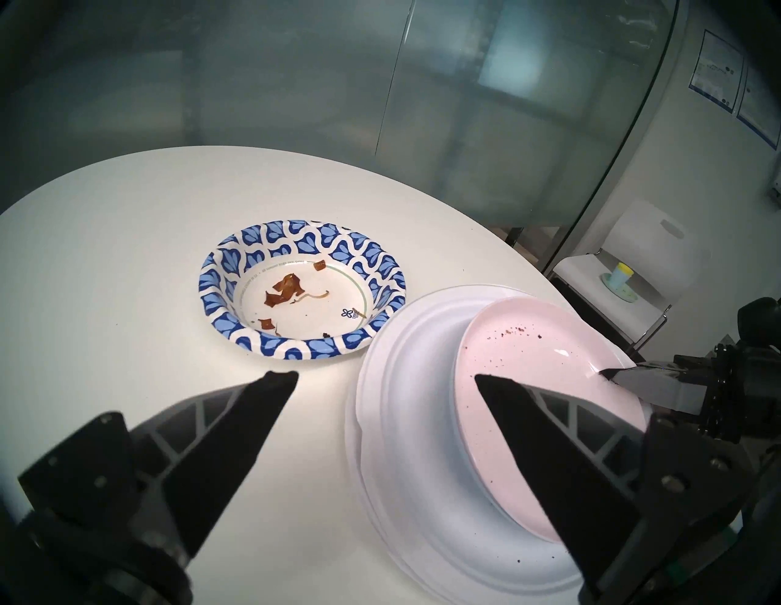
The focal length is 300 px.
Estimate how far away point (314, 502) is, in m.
0.172
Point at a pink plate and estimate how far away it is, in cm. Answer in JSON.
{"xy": [530, 341], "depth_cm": 24.9}
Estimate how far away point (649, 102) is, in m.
1.073
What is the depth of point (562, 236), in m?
1.671
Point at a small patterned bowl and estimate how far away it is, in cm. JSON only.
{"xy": [351, 280], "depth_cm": 33.0}
